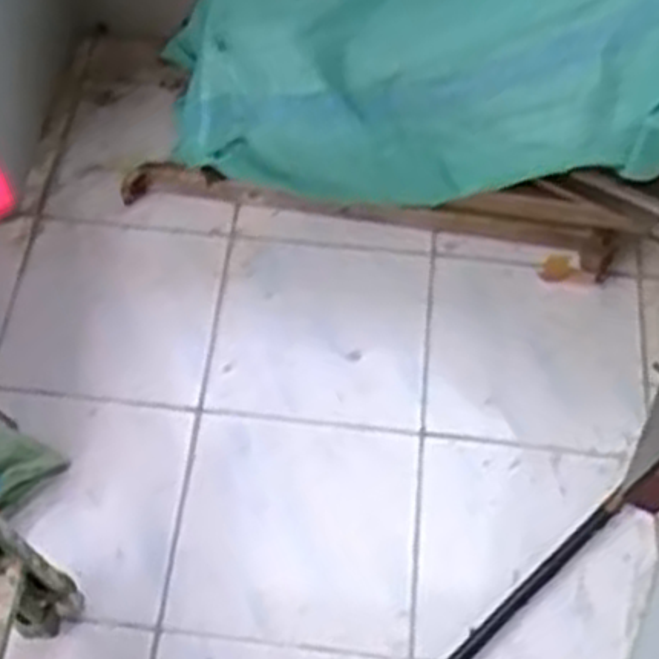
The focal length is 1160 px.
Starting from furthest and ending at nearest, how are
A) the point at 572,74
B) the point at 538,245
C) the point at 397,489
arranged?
the point at 538,245 → the point at 397,489 → the point at 572,74

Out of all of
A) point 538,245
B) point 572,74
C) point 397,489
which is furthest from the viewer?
point 538,245

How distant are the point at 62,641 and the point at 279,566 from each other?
0.279 meters

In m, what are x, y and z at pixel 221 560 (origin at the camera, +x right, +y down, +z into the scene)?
(-0.137, 0.290, 1.491)

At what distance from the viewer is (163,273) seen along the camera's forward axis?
1.677m

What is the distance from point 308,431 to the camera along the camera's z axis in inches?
62.16

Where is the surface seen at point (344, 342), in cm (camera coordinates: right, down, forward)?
(2.0, 1.8, 164.0)

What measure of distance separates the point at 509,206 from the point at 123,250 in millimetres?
569

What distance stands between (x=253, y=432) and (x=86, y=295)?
0.315 m

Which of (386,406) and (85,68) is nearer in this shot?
(386,406)

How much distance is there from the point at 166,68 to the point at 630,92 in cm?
74.7

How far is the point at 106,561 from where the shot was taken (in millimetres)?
1471

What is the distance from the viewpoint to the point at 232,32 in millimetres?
1485

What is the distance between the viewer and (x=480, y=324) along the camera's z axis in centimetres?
164.4

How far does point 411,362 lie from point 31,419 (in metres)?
0.523

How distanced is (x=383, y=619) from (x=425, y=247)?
1.771 ft

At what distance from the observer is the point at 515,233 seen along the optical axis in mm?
1721

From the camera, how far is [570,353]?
1.604 meters

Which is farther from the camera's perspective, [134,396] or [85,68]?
[85,68]

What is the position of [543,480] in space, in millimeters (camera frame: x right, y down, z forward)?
(275, 193, 1541)

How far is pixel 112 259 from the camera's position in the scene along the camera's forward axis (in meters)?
1.677

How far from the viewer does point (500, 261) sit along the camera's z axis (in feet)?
5.552

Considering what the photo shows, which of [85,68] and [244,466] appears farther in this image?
[85,68]
